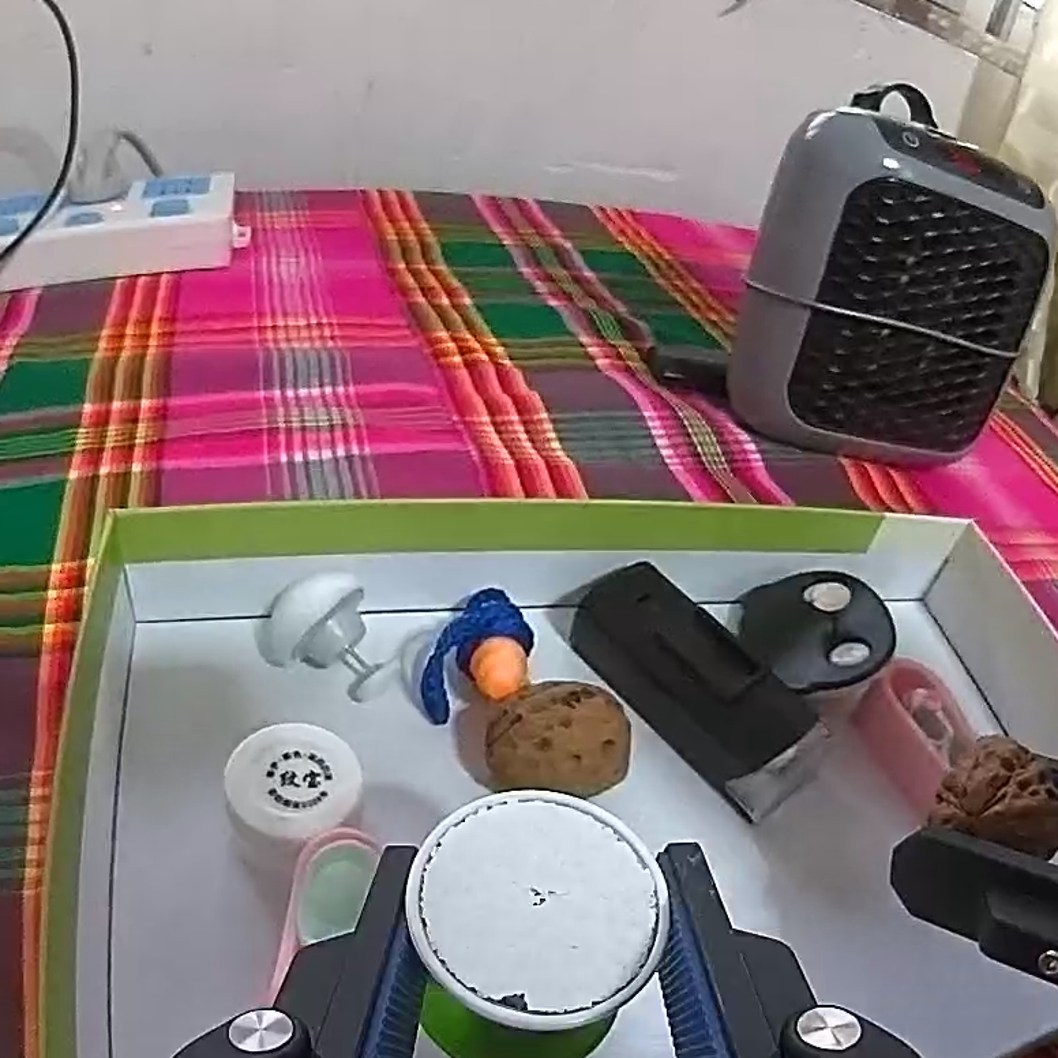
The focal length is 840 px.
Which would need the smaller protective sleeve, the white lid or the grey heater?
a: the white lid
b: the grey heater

a

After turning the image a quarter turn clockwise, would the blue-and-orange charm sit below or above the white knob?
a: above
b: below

b

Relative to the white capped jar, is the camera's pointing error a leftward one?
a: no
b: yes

a

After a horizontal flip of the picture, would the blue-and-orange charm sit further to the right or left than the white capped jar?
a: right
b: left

b

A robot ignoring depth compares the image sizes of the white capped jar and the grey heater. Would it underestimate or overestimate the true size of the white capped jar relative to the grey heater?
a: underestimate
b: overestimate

b

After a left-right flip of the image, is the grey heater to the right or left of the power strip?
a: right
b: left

b

